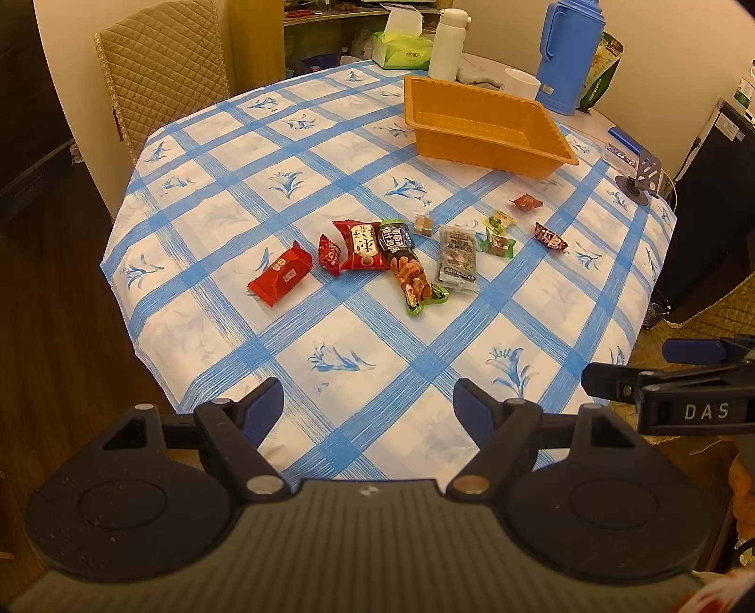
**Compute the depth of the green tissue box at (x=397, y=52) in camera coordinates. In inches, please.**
Looks like 26.8in.

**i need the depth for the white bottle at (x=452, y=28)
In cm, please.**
I'd say 58.8cm.

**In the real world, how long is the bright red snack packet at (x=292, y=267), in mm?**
Probably 65mm.

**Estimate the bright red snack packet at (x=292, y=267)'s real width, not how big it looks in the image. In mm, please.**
Close to 30mm.

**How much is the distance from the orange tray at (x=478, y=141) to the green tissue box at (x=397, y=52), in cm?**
approx 43.5cm

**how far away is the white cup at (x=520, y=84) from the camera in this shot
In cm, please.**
About 58.7cm from the camera.

